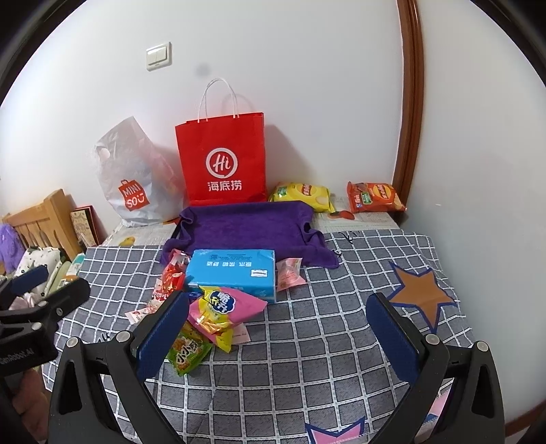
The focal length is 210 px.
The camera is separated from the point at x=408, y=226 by 65 cm.
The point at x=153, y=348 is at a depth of 6 cm.
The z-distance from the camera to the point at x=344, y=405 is 20 cm.
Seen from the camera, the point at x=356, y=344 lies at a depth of 27 cm.
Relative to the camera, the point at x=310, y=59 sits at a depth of 44 cm.
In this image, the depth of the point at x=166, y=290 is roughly 31 cm.
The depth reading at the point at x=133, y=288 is 36 cm.
